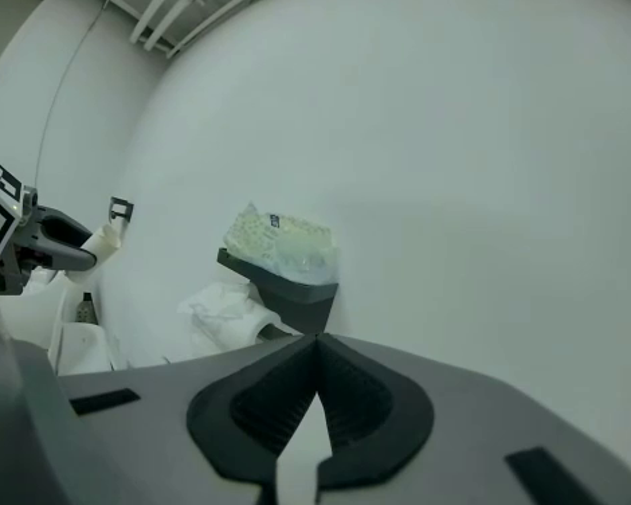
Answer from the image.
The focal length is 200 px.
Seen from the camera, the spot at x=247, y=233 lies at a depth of 0.252m.
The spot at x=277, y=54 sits 0.445m from the camera.
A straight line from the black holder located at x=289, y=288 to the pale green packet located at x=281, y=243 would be 0.061m long.
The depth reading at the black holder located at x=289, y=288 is 0.231m.
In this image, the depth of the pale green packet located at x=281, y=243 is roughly 0.261m.
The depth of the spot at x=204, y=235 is 0.472m.
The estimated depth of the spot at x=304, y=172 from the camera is 0.346m.
